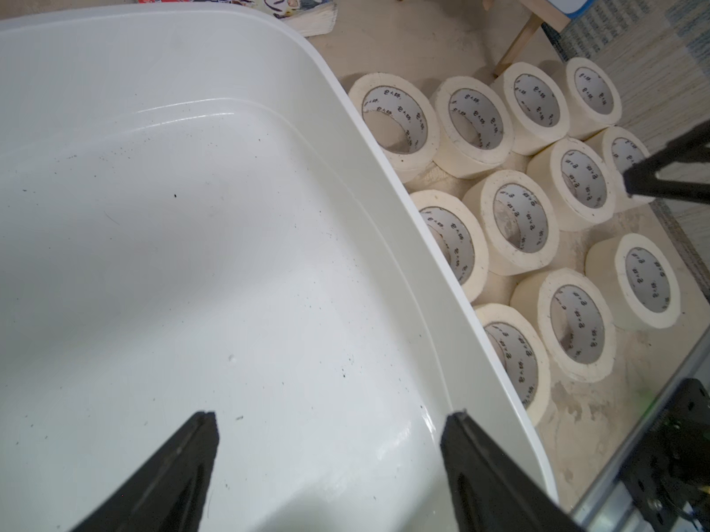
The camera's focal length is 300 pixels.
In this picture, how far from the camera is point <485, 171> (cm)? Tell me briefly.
Looks like 36.6 centimeters.

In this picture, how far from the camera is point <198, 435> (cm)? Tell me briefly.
Looks like 8.1 centimeters.

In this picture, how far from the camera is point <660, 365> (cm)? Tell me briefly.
Looks like 43.5 centimeters.

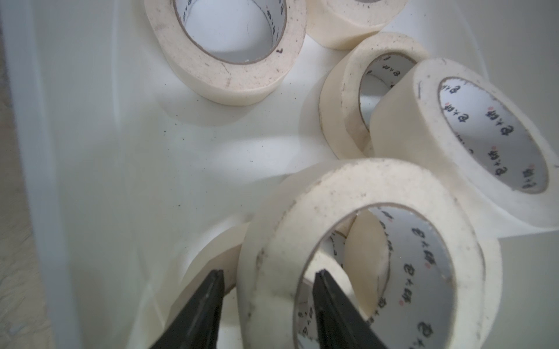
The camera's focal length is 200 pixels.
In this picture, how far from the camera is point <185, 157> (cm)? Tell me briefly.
Looks like 15.9 centimeters.

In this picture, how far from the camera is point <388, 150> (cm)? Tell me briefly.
Looks like 12.2 centimeters.

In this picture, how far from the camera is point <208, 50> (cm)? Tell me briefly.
Looks like 16.2 centimeters.

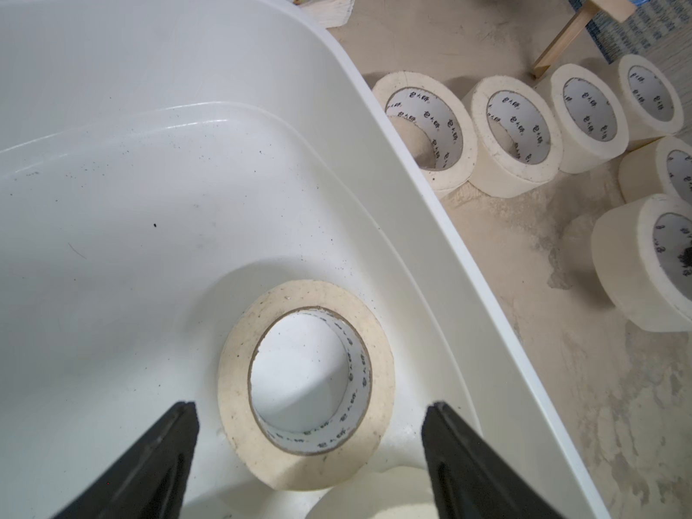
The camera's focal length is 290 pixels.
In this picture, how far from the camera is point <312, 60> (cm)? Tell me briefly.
Looks like 18.6 centimeters.

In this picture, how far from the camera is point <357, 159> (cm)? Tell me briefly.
Looks like 20.2 centimeters.

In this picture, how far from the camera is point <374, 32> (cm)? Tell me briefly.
Looks like 31.5 centimeters.

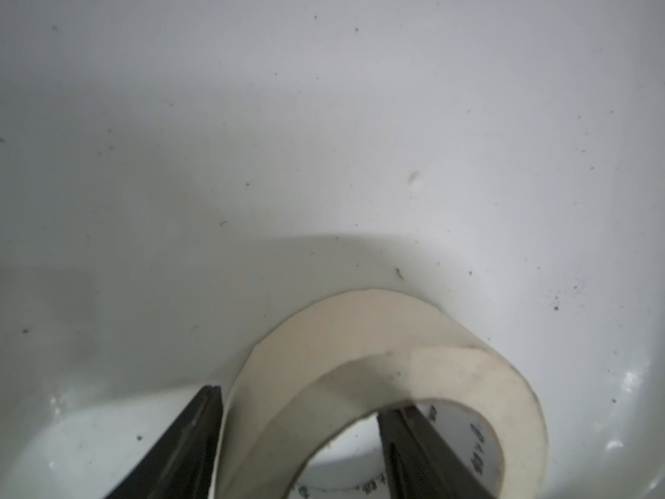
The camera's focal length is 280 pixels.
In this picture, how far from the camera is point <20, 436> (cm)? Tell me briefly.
Looks like 8.5 centimeters.

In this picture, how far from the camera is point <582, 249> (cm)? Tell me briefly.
Looks like 13.6 centimeters.

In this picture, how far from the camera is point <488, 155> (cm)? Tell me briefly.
Looks like 11.0 centimeters.

